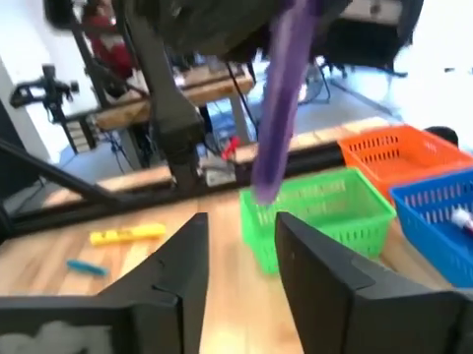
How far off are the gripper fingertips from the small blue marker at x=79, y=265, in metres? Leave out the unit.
0.412
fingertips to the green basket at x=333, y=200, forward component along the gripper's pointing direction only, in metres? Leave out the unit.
0.284
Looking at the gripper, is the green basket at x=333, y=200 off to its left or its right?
right
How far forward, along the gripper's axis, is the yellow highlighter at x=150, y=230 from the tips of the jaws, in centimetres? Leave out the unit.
32.5
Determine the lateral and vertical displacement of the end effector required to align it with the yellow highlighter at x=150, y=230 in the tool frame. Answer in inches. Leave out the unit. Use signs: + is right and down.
[-4.4, 7.6]
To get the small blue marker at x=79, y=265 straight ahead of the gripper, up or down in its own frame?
down
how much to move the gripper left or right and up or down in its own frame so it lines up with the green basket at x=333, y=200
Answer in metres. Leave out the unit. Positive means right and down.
[0.140, 0.123]
